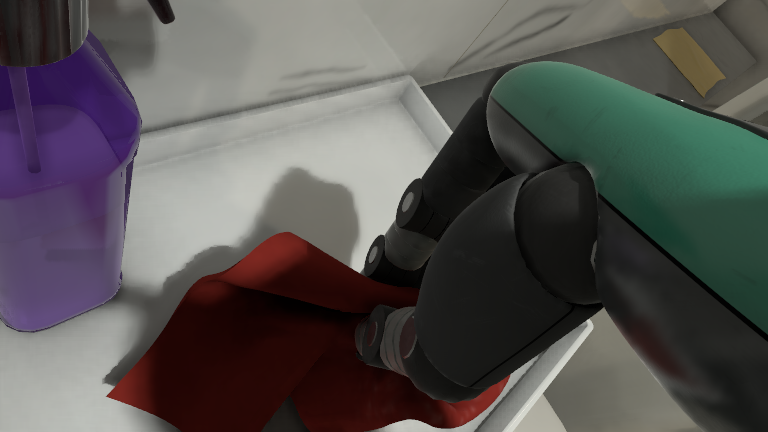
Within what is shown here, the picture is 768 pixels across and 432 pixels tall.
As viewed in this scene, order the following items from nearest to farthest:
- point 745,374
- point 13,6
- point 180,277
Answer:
point 745,374 → point 13,6 → point 180,277

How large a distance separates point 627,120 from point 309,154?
0.995ft

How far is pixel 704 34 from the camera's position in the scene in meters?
1.215

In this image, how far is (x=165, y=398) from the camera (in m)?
0.207

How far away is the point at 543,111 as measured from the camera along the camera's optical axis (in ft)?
0.373

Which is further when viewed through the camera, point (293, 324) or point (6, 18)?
point (293, 324)

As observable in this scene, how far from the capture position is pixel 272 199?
1.104ft

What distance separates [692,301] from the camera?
0.067 m

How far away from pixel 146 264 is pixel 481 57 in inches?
16.69

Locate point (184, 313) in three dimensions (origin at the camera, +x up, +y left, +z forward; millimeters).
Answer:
(-44, 90, 208)

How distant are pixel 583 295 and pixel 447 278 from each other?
30mm

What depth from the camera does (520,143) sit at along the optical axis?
119mm

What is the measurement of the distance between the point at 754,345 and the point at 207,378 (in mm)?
201

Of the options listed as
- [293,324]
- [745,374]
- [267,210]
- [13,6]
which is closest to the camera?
[745,374]

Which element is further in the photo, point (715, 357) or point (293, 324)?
point (293, 324)

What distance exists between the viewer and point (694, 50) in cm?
109.0

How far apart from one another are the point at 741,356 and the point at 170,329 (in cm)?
21.0

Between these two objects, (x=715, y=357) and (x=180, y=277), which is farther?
(x=180, y=277)

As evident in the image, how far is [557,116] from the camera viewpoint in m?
0.108

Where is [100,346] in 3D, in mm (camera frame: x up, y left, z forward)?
(-69, 150, 243)

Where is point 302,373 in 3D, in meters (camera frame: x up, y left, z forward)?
(-0.068, 0.035, 0.198)

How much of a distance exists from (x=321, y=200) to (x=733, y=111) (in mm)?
695

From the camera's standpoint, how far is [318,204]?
35.4 cm
